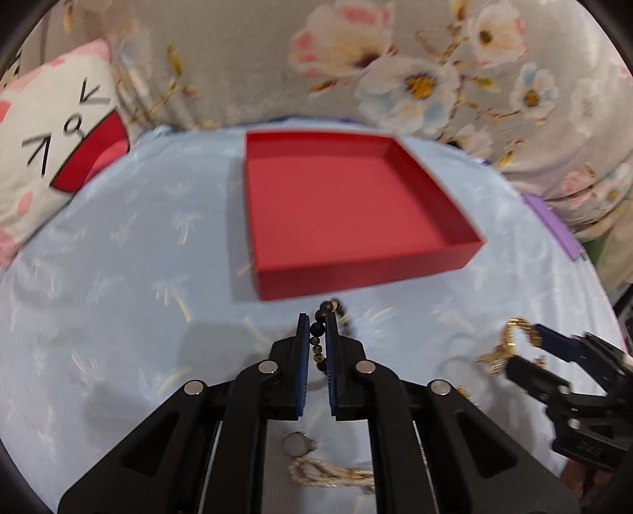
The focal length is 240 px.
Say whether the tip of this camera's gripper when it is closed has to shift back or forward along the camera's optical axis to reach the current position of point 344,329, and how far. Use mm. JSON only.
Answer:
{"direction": "forward", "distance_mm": 61}

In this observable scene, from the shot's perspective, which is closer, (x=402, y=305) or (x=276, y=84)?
(x=402, y=305)

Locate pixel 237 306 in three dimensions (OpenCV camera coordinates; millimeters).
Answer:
(-66, 41, 192)

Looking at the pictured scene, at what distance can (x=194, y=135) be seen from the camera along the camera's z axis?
14.66 inches

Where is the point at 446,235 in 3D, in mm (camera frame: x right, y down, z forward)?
(168, -28, 284)

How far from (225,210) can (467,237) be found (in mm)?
288

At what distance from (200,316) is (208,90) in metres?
0.43

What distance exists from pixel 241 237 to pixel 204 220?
5.4cm

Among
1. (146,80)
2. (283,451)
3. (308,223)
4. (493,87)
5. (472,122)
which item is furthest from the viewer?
(472,122)

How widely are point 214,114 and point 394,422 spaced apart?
53.7cm

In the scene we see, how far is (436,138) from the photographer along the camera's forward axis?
486 mm

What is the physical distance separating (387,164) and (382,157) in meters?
0.02

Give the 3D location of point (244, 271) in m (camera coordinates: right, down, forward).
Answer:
(-0.066, 0.013, 0.217)

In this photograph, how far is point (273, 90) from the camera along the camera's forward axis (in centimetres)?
38.4

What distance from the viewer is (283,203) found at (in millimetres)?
284

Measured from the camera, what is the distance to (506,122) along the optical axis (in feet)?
1.28

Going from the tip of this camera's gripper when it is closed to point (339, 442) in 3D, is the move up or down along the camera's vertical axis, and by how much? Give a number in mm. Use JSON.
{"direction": "down", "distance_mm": 92}

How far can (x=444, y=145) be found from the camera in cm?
48.8

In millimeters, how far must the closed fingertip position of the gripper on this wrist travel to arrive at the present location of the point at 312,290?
71

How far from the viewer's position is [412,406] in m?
0.06

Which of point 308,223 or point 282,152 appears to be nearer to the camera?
point 308,223

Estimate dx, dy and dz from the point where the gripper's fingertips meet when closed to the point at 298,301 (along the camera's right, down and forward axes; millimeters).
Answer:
(-15, 3, 74)

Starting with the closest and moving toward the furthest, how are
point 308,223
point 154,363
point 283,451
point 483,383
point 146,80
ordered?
point 283,451 → point 154,363 → point 483,383 → point 308,223 → point 146,80

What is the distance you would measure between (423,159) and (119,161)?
551 millimetres

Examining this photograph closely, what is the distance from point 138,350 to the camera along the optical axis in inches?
5.73

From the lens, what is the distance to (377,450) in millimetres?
42
